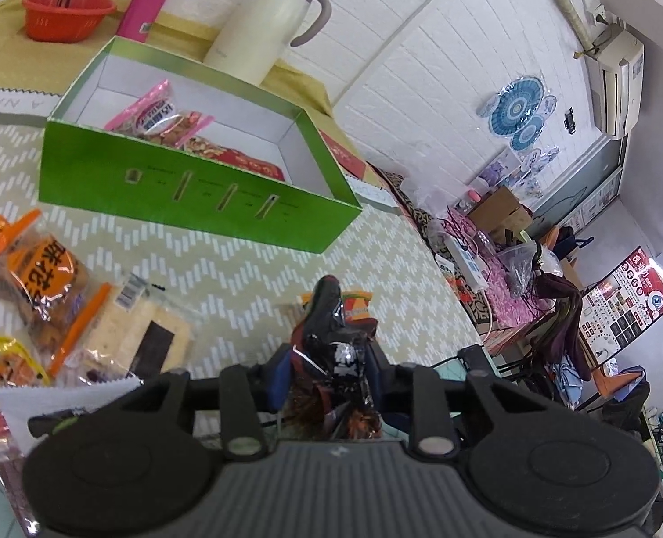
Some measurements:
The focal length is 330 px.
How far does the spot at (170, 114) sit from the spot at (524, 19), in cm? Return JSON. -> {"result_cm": 108.3}
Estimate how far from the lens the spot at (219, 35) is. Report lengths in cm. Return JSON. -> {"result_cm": 46.4}
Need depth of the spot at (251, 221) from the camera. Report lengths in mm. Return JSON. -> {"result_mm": 265}
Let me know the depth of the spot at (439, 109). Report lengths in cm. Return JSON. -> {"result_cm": 92.4}
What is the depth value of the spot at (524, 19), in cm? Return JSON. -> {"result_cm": 67.0}
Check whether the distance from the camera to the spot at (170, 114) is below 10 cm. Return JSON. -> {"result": false}
